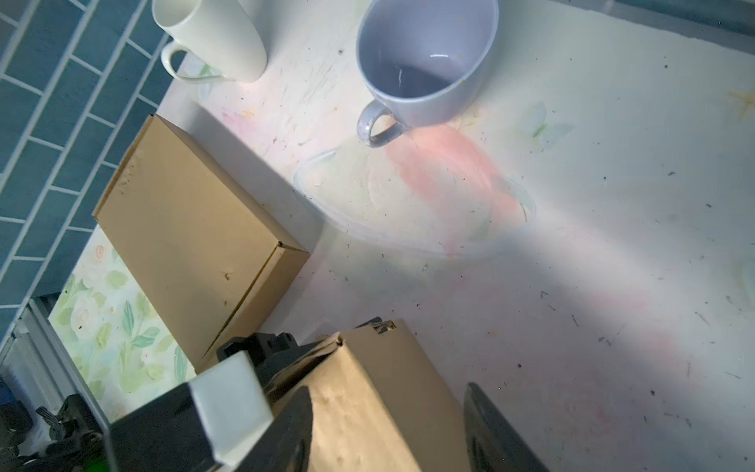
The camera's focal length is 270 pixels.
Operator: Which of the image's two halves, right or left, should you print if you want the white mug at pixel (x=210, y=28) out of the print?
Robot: Right
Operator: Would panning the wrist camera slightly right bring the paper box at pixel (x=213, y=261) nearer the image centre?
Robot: No
